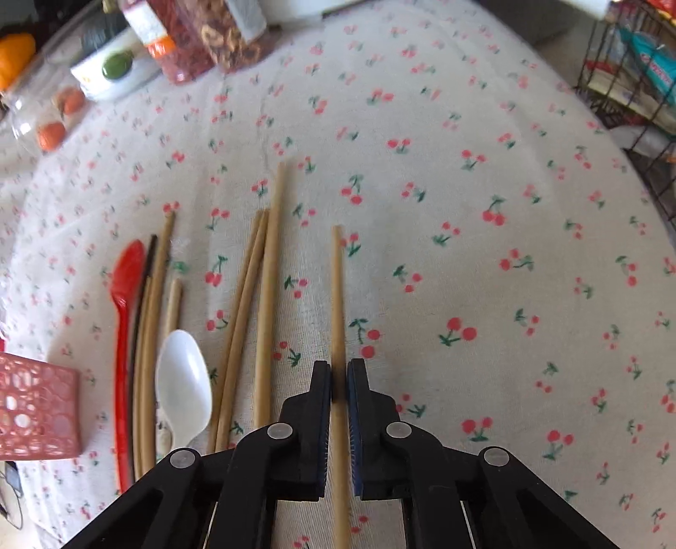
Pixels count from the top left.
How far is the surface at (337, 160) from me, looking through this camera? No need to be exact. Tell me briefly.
The surface at (337, 160) sits 17 cm from the camera.

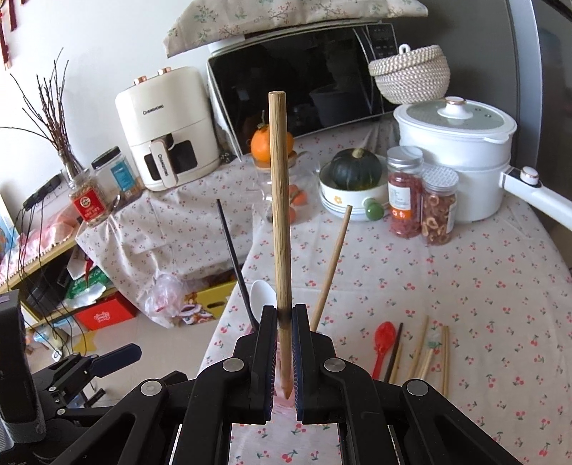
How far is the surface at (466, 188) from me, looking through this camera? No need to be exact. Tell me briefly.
The surface at (466, 188) sits 35 cm from the camera.

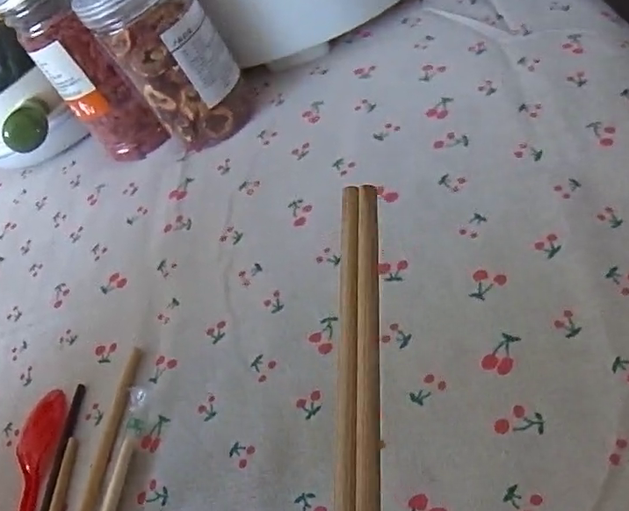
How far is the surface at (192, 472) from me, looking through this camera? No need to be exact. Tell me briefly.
The surface at (192, 472) sits 25 cm from the camera.

